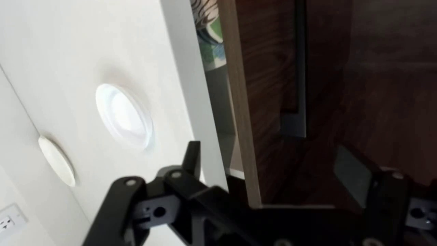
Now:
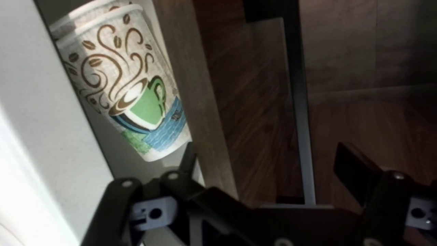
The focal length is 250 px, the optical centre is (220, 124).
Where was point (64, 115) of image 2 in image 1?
[185, 22]
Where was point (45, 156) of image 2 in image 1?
[175, 43]
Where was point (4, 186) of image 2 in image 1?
[148, 62]
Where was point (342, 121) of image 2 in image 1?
[399, 89]
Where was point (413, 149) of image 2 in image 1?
out of view
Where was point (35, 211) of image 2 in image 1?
[163, 78]
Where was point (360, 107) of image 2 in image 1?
[423, 79]
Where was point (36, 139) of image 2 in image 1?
[172, 32]
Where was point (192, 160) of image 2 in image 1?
on the gripper
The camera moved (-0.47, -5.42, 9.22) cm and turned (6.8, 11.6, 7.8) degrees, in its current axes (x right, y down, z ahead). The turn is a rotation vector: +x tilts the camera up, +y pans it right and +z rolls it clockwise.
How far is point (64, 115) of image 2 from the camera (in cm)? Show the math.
Match in image 1: (185, 22)
Lens distortion: small
Corrected for the turn = (185, 22) rotated by (-6.8, -11.6, -7.8) degrees = (122, 60)
Parallax in x = 122 - 64 = 58 px
Pixels from centre = 122 - 220 = -98 px
Depth = (focal length × move right - pixels from centre × move ahead) / parallax = (250 × (-0.47) - (-98) × 9.22) / 58 = (-117.5 - (-903.56)) / 58 = 786.06 / 58 = 13.6 cm
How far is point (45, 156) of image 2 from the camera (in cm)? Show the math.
Match in image 1: (175, 43)
Lens distortion: small
Corrected for the turn = (175, 43) rotated by (-6.8, -11.6, -7.8) degrees = (113, 81)
Parallax in y = 81 - 156 = -75 px
Pixels from centre = 81 - 124 = -43 px
Depth = (focal length × move down - pixels from centre × move ahead) / parallax = (250 × (-5.42) - (-43) × 9.22) / (-75) = (-1355 - (-396.46)) / (-75) = -958.54 / (-75) = 12.8 cm
